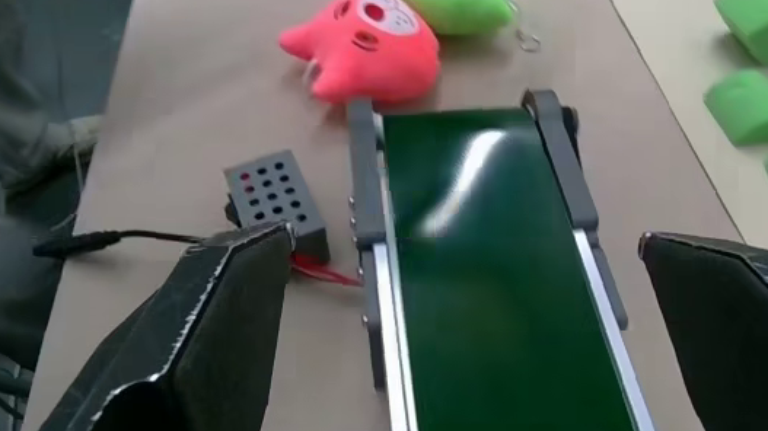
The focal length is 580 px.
required jaw opening for the toy at (369,47):
84 mm.
